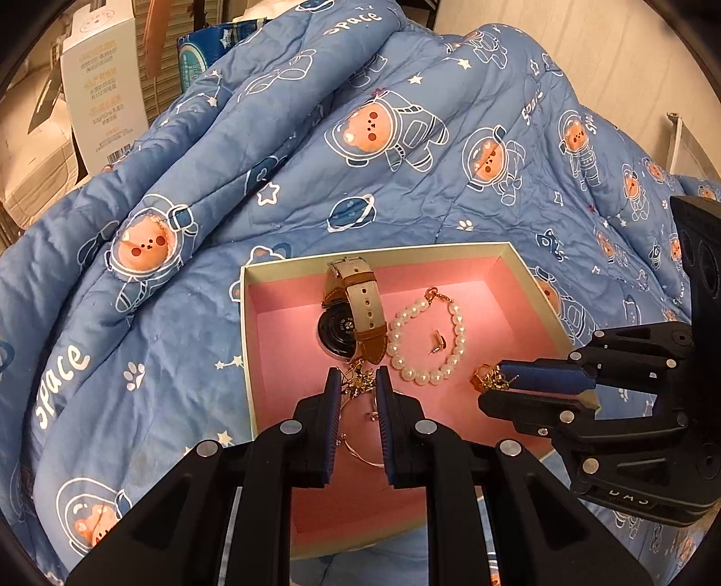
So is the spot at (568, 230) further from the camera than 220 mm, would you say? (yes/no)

Yes.

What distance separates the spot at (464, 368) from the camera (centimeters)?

~18.2 cm.

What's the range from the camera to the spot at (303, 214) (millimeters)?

~231 mm.

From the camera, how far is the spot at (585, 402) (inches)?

~3.5 in.

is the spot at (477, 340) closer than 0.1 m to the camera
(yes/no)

No.

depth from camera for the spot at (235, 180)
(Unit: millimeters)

~175 mm.

